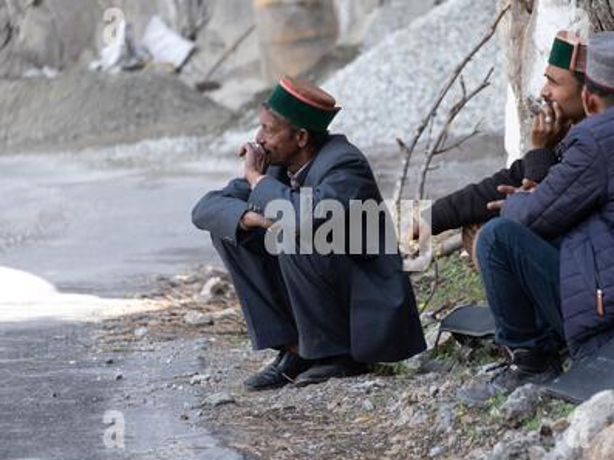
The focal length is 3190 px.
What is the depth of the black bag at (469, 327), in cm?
1307.8
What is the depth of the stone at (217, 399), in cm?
1271.1
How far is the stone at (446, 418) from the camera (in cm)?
1122.7
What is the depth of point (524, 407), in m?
10.789
